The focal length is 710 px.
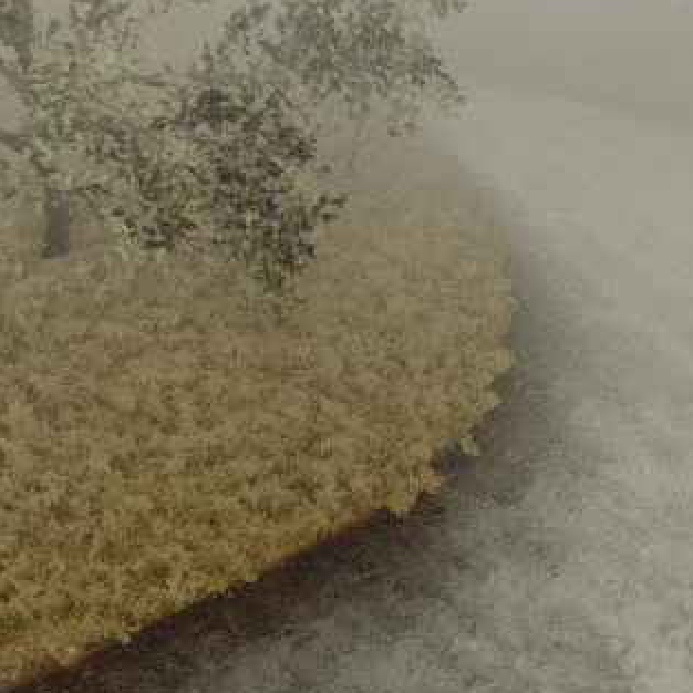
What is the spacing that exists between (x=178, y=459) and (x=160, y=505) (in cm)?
77

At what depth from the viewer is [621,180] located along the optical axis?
3238 cm

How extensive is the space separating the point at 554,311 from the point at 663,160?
22348 mm

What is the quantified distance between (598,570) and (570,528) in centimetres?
102

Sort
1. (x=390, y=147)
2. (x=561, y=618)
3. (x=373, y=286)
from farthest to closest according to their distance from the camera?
(x=390, y=147)
(x=373, y=286)
(x=561, y=618)

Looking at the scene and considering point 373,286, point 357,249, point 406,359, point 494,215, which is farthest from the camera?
point 494,215

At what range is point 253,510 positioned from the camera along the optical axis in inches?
458

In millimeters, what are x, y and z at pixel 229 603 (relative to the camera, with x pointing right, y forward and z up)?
(-1636, 10096, -3694)

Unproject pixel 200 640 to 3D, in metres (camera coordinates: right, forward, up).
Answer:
(-1.94, 9.56, -4.01)

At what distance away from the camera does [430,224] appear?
881 inches

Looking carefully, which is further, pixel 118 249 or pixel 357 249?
pixel 357 249

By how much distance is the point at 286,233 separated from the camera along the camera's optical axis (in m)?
11.8

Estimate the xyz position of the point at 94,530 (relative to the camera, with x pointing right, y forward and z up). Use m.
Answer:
(-3.62, 10.81, -2.75)

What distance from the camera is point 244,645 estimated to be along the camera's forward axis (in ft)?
31.5

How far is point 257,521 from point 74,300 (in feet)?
20.8

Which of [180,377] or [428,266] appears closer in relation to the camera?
[180,377]

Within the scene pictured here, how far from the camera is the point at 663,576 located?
11848 mm

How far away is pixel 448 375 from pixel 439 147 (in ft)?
55.9

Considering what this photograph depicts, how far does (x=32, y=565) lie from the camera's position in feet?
33.6

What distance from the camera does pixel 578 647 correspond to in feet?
33.8

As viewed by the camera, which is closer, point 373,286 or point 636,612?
point 636,612
